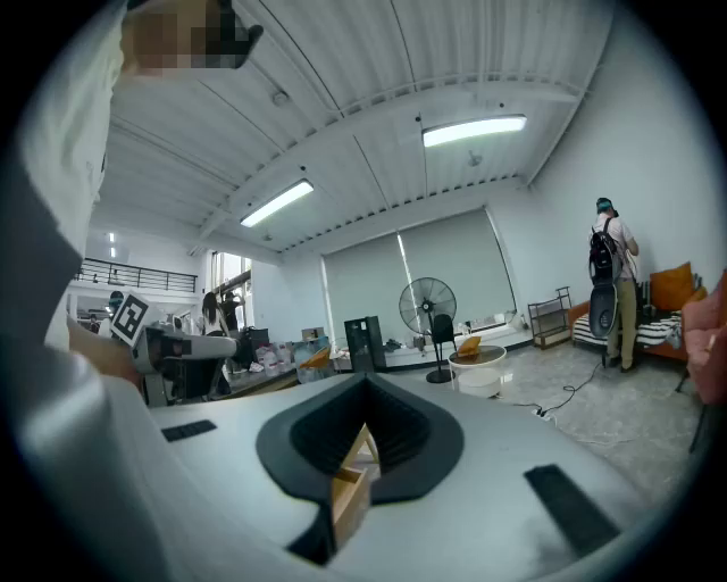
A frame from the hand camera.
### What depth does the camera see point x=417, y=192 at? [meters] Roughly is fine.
3.1 m

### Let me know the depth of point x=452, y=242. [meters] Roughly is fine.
3.3 m

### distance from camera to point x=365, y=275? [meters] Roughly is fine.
3.9 m

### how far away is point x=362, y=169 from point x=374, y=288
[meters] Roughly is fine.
2.4 m

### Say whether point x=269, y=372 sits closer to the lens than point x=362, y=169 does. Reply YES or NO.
NO

